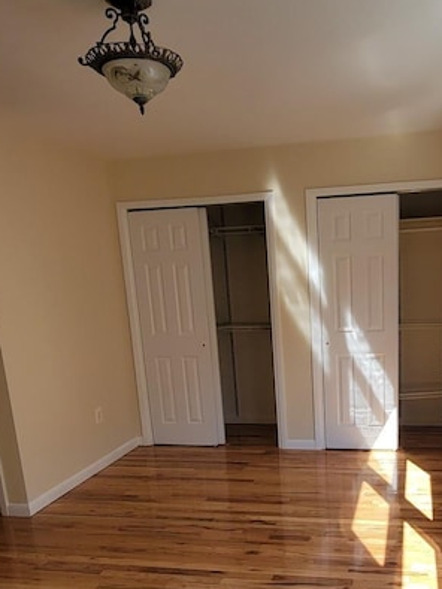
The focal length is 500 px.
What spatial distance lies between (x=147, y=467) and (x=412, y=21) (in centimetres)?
352

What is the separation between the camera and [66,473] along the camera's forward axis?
3.82m

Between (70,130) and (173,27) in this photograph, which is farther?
(70,130)

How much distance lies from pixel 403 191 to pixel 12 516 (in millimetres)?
3661

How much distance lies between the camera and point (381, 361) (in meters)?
4.00

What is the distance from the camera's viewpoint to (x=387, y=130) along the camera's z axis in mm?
3868

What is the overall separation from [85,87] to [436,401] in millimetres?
3761

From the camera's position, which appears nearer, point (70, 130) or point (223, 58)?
point (223, 58)

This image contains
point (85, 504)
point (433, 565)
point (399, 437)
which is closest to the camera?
point (433, 565)

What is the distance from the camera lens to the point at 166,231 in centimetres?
465

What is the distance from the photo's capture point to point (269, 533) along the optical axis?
2.75 meters

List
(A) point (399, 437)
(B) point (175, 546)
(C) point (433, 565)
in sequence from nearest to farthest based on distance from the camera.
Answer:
(C) point (433, 565) → (B) point (175, 546) → (A) point (399, 437)

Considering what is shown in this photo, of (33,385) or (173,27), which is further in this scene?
(33,385)

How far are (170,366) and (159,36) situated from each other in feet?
9.13

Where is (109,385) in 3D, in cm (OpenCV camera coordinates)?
(-91, 83, 448)

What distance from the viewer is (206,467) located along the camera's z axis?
159 inches

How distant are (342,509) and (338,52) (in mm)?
2531

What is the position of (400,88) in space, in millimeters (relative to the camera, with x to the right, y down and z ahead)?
(1070, -1156, 3062)

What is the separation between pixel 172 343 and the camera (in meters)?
4.66

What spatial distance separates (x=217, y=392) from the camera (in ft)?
15.0

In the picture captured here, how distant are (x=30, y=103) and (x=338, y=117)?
1.86m

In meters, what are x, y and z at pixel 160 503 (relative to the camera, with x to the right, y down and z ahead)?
(-0.41, 1.46, 3.39)

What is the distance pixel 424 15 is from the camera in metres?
2.27
